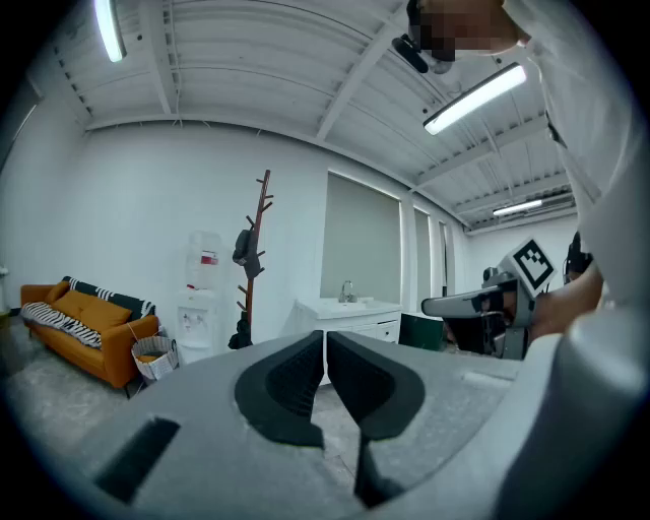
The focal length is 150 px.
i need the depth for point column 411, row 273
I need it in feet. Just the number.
7.8
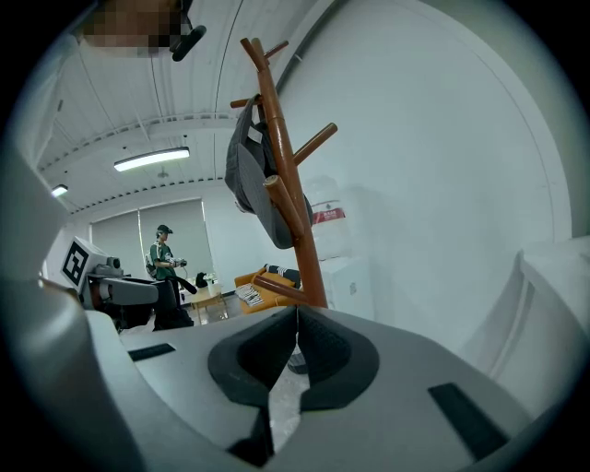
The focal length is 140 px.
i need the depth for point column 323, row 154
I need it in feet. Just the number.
3.0
